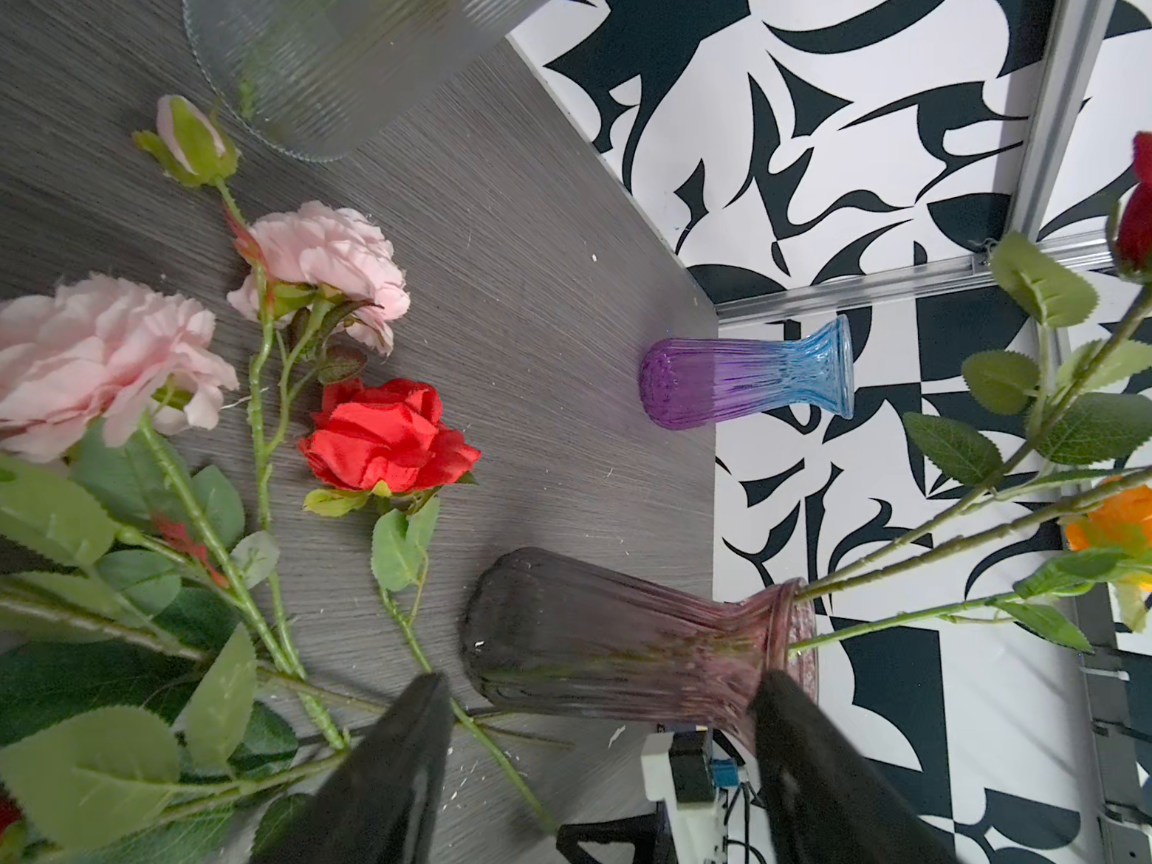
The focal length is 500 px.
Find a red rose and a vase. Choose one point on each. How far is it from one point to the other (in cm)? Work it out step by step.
Red rose: pixel (384, 436), depth: about 24.8 cm
Vase: pixel (704, 381), depth: about 55.2 cm
Gap across the image: about 23.2 cm
Depth gap = 55.2 - 24.8 = 30.4 cm
Distance = sqrt(gap across the image^2 + depth gap^2) = sqrt(23.2^2 + 30.4^2) = 38.2 cm
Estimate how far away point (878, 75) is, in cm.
47.9
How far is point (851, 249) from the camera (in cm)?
73.4
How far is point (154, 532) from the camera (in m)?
0.19
